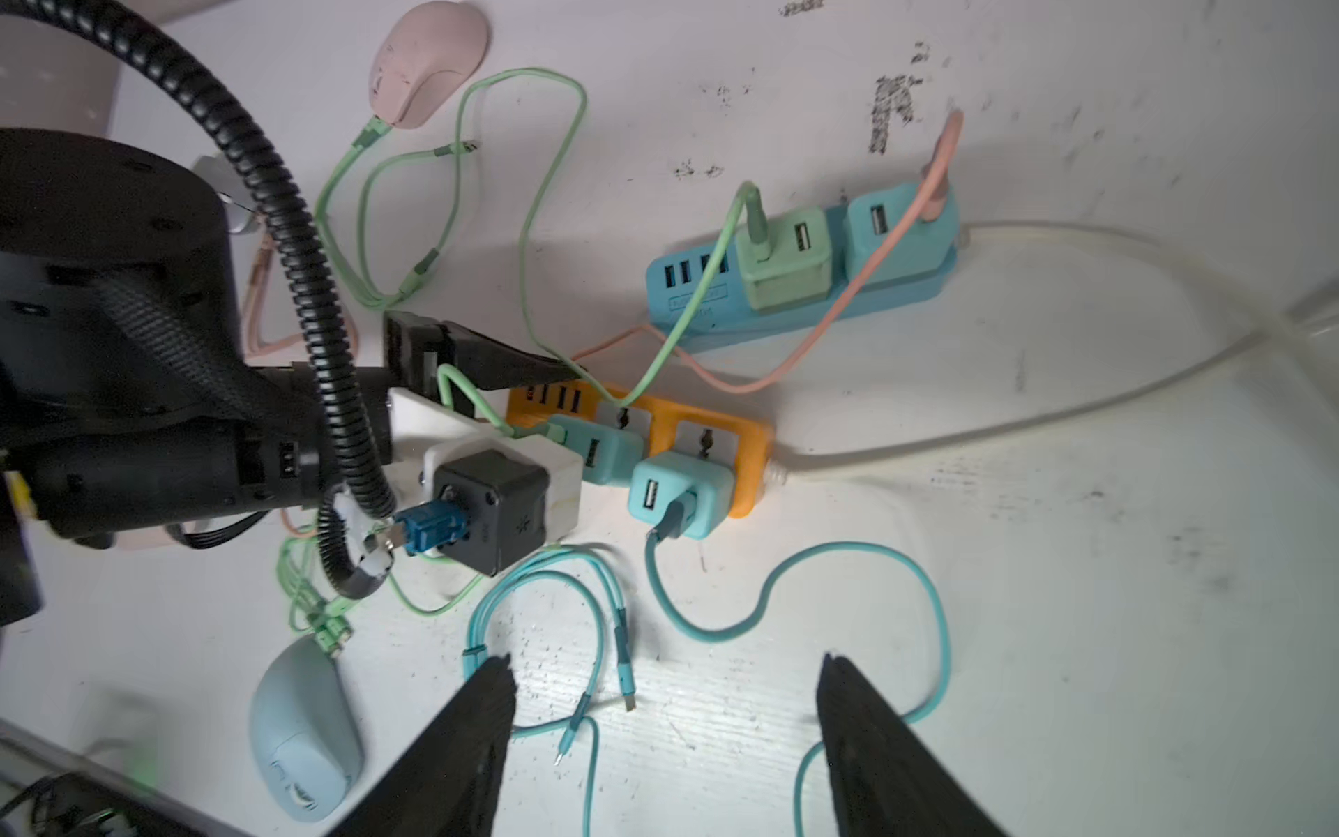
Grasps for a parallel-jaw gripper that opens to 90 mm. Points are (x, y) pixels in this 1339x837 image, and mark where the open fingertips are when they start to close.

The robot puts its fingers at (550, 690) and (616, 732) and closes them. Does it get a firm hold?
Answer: Yes

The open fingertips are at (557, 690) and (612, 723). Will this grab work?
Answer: Yes

